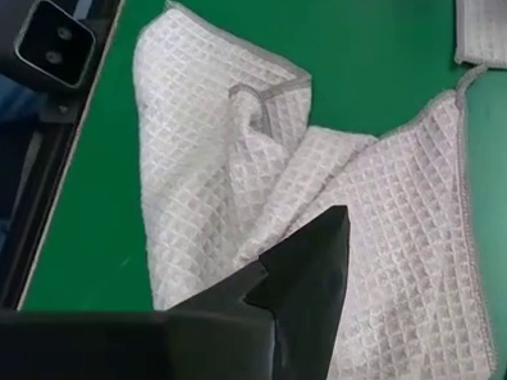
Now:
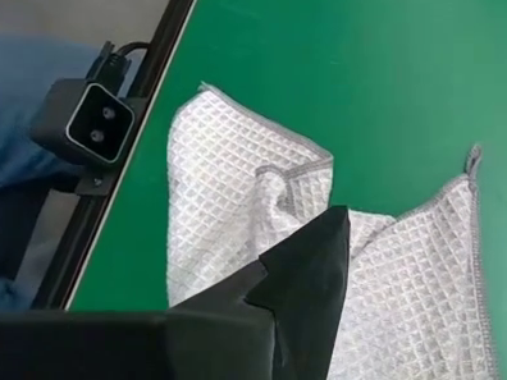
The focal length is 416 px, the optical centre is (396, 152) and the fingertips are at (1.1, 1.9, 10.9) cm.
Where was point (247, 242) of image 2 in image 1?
[223, 165]
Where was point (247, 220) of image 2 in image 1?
[222, 143]
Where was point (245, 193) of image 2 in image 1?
[220, 117]
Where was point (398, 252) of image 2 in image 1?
[380, 171]
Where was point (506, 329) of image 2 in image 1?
[491, 245]
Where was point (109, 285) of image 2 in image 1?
[83, 214]
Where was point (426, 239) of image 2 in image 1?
[410, 158]
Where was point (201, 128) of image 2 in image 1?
[169, 49]
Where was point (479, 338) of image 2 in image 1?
[464, 256]
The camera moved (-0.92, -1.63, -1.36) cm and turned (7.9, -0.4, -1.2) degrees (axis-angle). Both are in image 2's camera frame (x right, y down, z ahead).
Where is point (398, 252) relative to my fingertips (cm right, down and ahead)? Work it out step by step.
Match in image 1: (380, 171)
Lens distortion: small
With the camera's turn undone = (380, 171) rotated by (-7.9, 0.4, 1.2) degrees = (382, 229)
Parallax in y = 229 - 252 = -23 px
Pixels from centre = 229 - 152 = 77 px
Depth = (focal length · move down - pixels from centre · move ahead) / parallax = (416 · (-1.63) - 77 · (-1.36)) / (-23) = (-678.08 - (-104.72)) / (-23) = -573.36 / (-23) = 24.9 cm
Right of the camera = (x - centre x) · depth / focal length = (398 - 396) · 24.9 / 416 = 0.1 cm
Down from the camera = (y - centre y) · depth / focal length = (252 - 152) · 24.9 / 416 = 6.0 cm
Offset = (right, down, depth) - fingertips = (0.1, 6.0, 24.9) - (1.1, 1.9, 10.9) = (-1.0, 4.1, 14.0) cm
Would closing now pinch that exact spot? no
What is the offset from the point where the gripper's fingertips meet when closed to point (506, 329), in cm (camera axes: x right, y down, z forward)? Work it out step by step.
Match in image 1: (491, 245)
Lens distortion: small
With the camera's turn undone = (491, 245) rotated by (-7.9, 0.4, 1.2) degrees = (495, 310)
Parallax in y = 310 - 329 = -19 px
Pixels from centre = 310 - 152 = 158 px
Depth = (focal length · move down - pixels from centre · move ahead) / parallax = (416 · (-1.63) - 158 · (-1.36)) / (-19) = (-678.08 - (-214.88)) / (-19) = -463.2 / (-19) = 24.4 cm
Right of the camera = (x - centre x) · depth / focal length = (506 - 396) · 24.4 / 416 = 6.5 cm
Down from the camera = (y - centre y) · depth / focal length = (329 - 152) · 24.4 / 416 = 10.4 cm
Offset = (right, down, depth) - fingertips = (6.5, 10.4, 24.4) - (1.1, 1.9, 10.9) = (5.4, 8.5, 13.5) cm
Would closing now pinch that exact spot? no
